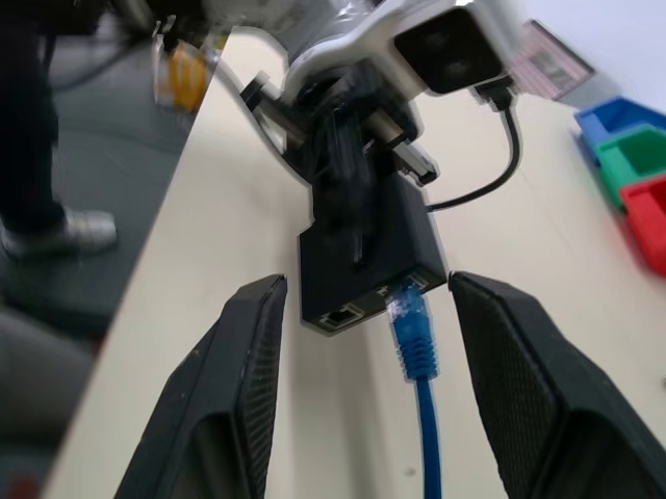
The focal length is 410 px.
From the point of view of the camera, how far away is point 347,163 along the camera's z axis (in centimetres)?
15.5

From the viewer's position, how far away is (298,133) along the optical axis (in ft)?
0.628

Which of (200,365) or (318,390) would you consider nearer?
(200,365)

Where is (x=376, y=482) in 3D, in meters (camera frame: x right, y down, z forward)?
(0.024, 0.116, 0.202)

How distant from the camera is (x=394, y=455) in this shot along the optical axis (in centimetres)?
21.3

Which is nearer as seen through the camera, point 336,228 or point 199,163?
point 336,228

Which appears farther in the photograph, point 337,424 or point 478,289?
point 337,424

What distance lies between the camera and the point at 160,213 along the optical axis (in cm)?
27.5

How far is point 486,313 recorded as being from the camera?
0.081m

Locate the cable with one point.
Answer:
[428, 419]

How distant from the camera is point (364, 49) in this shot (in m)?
0.172

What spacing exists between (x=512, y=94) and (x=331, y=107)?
0.082 metres

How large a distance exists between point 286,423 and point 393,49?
0.182m

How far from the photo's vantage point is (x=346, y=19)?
198 mm

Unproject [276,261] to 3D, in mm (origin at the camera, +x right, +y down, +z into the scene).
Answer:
(-34, 8, 274)

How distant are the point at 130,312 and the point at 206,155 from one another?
0.481 feet

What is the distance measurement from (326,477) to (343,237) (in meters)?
0.124

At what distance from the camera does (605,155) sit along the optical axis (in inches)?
19.87
